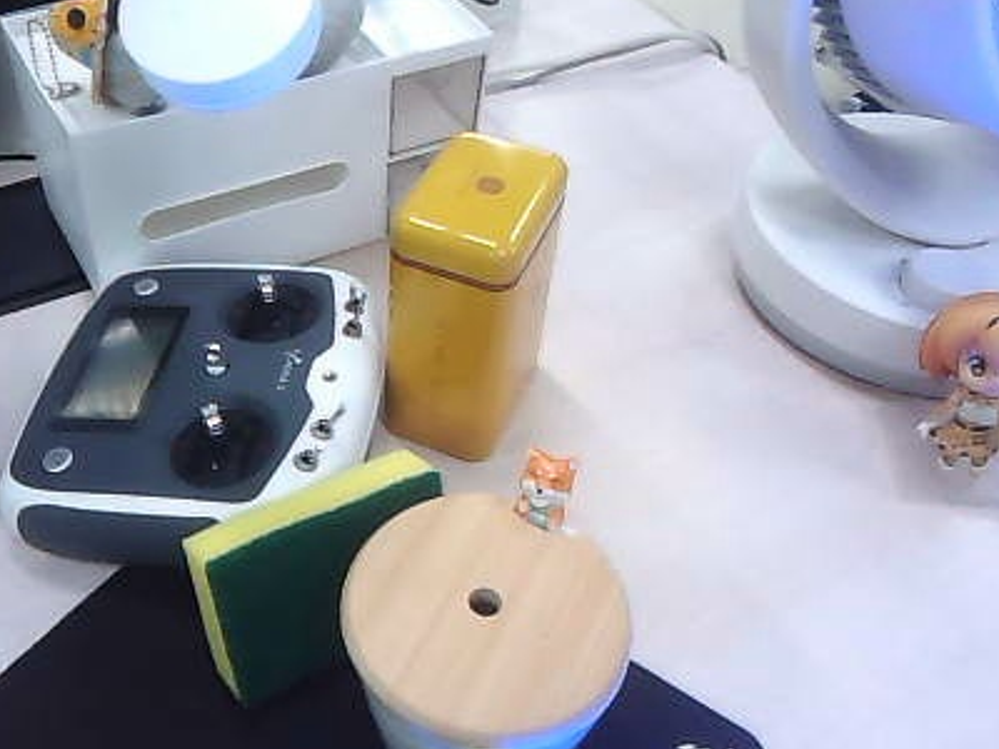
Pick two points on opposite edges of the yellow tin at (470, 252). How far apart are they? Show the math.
Real size ≈ 15.3 cm
Opposite edges: (439, 449), (489, 138)
Size in pixels = √((489 - 439)² + (449 - 138)²) = 315 px
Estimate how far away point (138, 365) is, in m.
0.535
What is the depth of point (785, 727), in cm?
47.1
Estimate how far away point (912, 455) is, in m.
0.576
